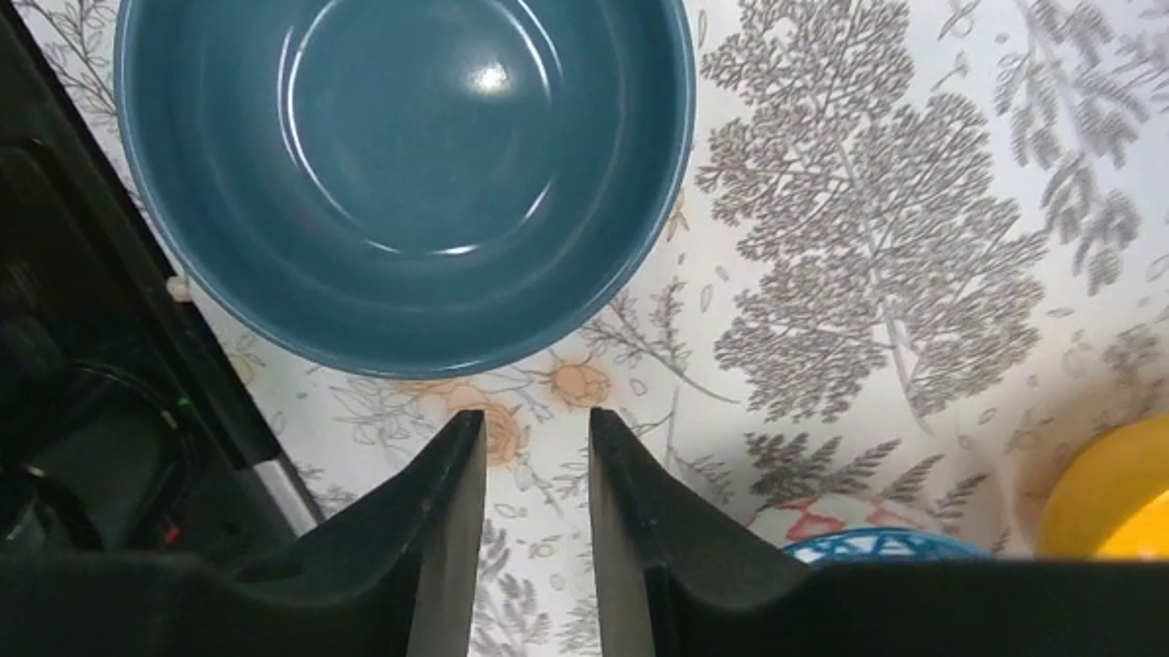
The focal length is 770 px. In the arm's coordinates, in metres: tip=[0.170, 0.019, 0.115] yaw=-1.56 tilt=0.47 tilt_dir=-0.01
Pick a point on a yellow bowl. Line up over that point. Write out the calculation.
Yellow bowl: pixel (1105, 510)
Going straight down, the gripper lands at: (535, 369)
Offset right in the image ≈ 0.168 m
Offset up in the image ≈ -0.064 m
Image right, in the arm's axes = (cos(yaw), sin(yaw)) = (cos(-1.56), sin(-1.56)) = (0.011, -1.000)
Image up, in the arm's axes = (-sin(yaw), cos(yaw)) = (1.000, 0.011)
Move = offset right × image right + offset up × image up = 0.168 × (0.011, -1.000) + (-0.064) × (1.000, 0.011) = (-0.062, -0.169) m
Goal = tip + move = (0.170, 0.019) + (-0.062, -0.169) = (0.108, -0.150) m
Distance to move = √((-0.062)² + (-0.169)²) = 0.180 m
Lined up before the move (within 0.02 m)? 0.180 ≥ 0.02, so no
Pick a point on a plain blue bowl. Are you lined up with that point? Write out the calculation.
Plain blue bowl: pixel (405, 61)
Going straight down, the gripper lands at: (535, 369)
Offset right in the image ≈ -0.032 m
Offset up in the image ≈ 0.062 m
Image right, in the arm's axes = (cos(yaw), sin(yaw)) = (cos(-1.56), sin(-1.56)) = (0.011, -1.000)
Image up, in the arm's axes = (-sin(yaw), cos(yaw)) = (1.000, 0.011)
Move = offset right × image right + offset up × image up = -0.032 × (0.011, -1.000) + 0.062 × (1.000, 0.011) = (0.062, 0.033) m
Goal = tip + move = (0.170, 0.019) + (0.062, 0.033) = (0.232, 0.052) m
Distance to move = √(0.062² + 0.033²) = 0.070 m
Lined up (within 0.02 m)? 0.070 ≥ 0.02, so no
